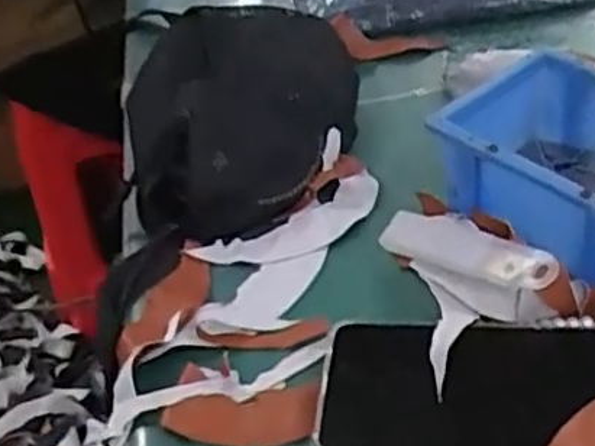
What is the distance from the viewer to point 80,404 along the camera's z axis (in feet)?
4.267

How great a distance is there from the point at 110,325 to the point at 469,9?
42.4 centimetres

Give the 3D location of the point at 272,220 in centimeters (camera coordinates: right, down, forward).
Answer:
(-1.4, -0.2, 53.9)

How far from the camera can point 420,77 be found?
657 mm

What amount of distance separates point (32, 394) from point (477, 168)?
1.044 meters

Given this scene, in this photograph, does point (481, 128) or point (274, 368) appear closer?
point (274, 368)

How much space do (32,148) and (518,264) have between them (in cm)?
108.0

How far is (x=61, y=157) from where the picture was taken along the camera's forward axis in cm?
135.4

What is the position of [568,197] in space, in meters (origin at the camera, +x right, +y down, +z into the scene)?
(0.143, -0.013, 0.420)

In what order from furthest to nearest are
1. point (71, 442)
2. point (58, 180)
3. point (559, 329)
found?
point (58, 180), point (71, 442), point (559, 329)

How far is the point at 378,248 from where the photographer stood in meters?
0.508

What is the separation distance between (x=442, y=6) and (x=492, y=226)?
0.322m

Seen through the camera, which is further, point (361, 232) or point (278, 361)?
point (361, 232)

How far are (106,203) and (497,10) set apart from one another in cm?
88.3

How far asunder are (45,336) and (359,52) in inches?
37.36

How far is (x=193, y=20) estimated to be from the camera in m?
0.697

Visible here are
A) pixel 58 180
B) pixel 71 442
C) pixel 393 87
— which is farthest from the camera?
pixel 58 180

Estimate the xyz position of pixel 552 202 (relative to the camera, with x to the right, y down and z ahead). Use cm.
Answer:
(13.8, -1.1, 43.2)

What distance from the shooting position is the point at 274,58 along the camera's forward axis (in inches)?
26.76

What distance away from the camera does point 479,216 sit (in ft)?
1.541

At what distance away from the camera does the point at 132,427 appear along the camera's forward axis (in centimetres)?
43.2

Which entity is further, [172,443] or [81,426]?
[81,426]

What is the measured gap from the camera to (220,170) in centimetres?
53.8
